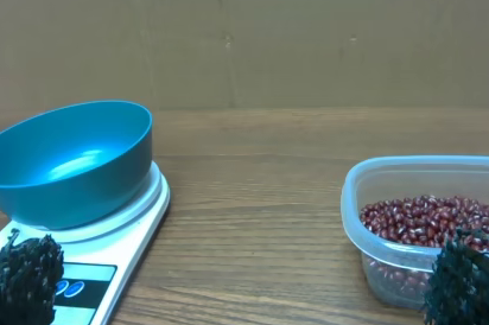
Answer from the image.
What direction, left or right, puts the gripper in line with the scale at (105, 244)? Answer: Relative to my fingers, the scale at (105, 244) is on my left.
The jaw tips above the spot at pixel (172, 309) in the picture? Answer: Yes.
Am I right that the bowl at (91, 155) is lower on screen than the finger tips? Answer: No.
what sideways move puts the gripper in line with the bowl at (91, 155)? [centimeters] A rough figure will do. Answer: The left/right displacement of the bowl at (91, 155) relative to the tool tip is 19 cm to the left.
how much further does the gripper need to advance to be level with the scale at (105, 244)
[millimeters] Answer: Depth-wise, along the approach, the scale at (105, 244) lies in front of the fingers by 193 mm.
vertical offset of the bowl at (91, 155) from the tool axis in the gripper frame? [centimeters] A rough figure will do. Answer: The TCP, moving up or down in the gripper's own frame to center on the bowl at (91, 155), needs to go 15 cm down.
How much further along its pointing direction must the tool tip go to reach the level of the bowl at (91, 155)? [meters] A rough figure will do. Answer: The gripper's remaining advance to be level with the bowl at (91, 155) is 0.31 m.
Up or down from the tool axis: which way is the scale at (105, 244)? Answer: In gripper coordinates, pointing straight at the scale at (105, 244) requires the gripper to move down.
